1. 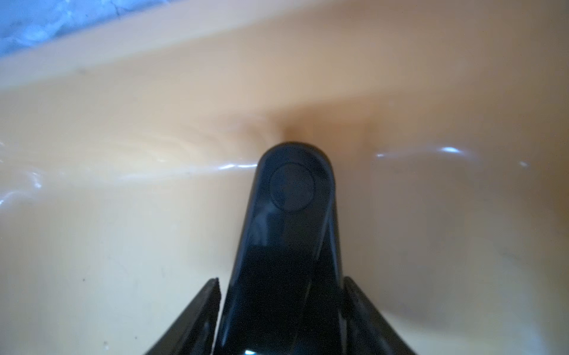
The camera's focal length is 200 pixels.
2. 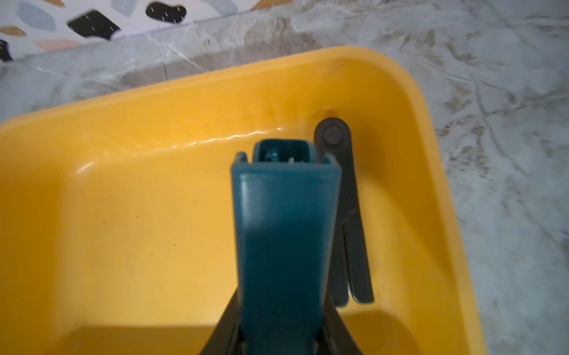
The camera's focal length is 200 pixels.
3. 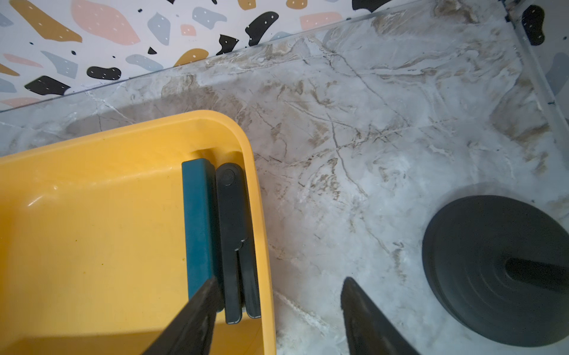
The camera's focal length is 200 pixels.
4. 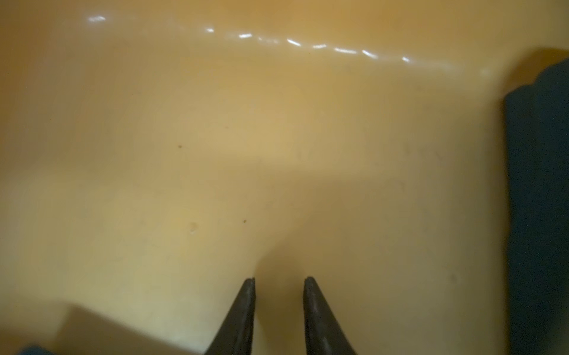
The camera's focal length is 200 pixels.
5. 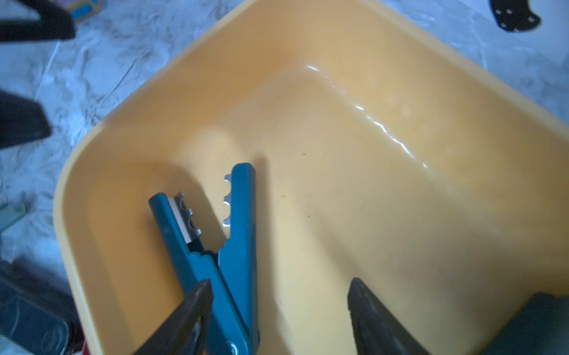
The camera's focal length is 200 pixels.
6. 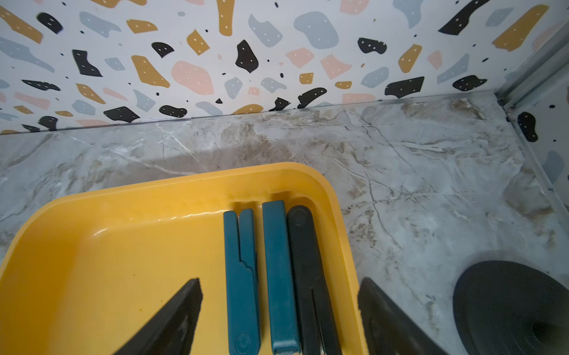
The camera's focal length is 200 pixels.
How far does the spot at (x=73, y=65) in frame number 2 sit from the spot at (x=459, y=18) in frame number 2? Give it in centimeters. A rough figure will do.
45
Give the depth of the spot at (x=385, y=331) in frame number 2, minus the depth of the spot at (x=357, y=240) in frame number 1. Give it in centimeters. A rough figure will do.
7
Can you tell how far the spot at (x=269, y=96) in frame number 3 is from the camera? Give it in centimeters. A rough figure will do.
25
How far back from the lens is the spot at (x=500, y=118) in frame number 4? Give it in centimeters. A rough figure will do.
11
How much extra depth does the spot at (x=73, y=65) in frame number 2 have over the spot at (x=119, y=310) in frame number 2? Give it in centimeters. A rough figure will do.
6
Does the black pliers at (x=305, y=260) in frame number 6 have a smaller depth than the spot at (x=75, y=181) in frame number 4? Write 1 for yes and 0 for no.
0
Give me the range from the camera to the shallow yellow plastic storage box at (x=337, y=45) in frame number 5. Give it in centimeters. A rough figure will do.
16
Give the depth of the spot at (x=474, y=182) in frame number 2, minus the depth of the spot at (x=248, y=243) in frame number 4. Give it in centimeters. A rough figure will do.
7
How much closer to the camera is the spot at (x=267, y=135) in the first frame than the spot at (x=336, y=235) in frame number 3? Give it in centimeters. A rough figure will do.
10
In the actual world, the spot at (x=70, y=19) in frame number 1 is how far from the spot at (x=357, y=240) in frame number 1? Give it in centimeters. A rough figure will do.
23
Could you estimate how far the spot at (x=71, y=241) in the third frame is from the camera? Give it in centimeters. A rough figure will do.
25
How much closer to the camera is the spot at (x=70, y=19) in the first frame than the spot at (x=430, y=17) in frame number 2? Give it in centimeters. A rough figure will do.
6
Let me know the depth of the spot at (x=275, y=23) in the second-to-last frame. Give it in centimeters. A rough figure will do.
16
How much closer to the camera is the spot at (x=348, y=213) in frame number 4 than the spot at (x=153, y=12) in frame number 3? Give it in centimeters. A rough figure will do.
13
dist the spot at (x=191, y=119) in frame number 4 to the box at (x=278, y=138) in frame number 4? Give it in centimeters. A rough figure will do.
5
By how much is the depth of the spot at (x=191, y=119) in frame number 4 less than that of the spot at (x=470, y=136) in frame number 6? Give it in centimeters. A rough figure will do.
17
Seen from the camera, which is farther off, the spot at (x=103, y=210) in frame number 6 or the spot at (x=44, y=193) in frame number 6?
spot at (x=44, y=193) in frame number 6
